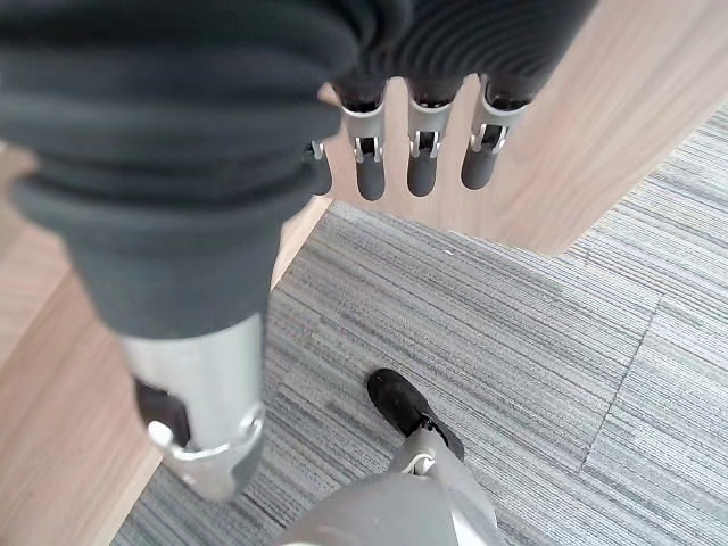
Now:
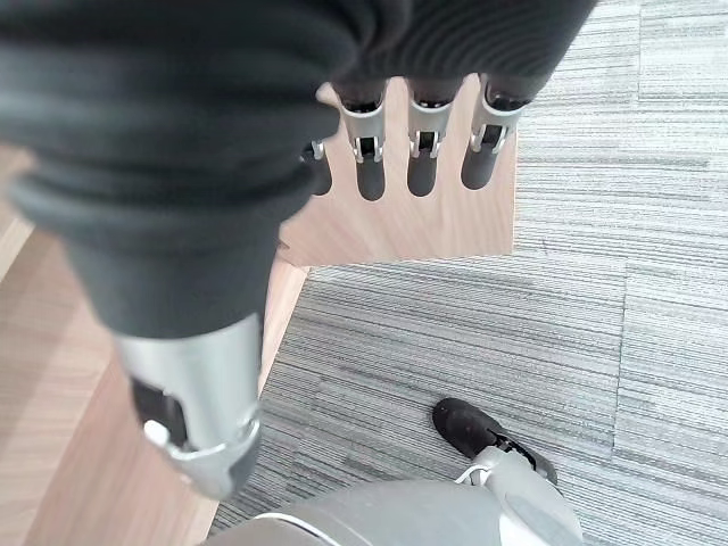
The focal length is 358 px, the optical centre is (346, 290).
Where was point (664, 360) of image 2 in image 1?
[659, 400]
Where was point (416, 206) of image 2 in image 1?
hidden
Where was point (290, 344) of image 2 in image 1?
[295, 275]
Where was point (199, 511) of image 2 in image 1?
hidden
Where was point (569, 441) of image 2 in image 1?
[546, 447]
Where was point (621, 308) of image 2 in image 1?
[638, 342]
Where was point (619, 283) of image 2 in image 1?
[645, 317]
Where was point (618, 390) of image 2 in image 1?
[606, 415]
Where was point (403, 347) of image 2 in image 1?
[412, 314]
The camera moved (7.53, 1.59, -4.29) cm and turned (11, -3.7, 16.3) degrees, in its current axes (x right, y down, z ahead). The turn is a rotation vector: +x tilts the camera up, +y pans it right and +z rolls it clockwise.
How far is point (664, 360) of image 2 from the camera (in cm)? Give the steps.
Same point in image 1: (659, 400)
Lens distortion: small
Without the rotation = (659, 400) rotated by (-11, 3.7, -16.3) degrees = (754, 378)
Parallax in x = 754 - 664 = 90 px
Pixels from centre = 754 - 346 = 408 px
Depth = (focal length * move right - pixels from centre * move ahead) / parallax = (358 * 7.53 - 408 * (-4.29)) / 90 = (2695.74 - (-1750.32)) / 90 = 4446.06 / 90 = 49.4 cm
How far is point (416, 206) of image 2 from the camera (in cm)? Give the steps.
Same point in image 1: hidden, so can't triangulate
Depth ~ 53.1 cm
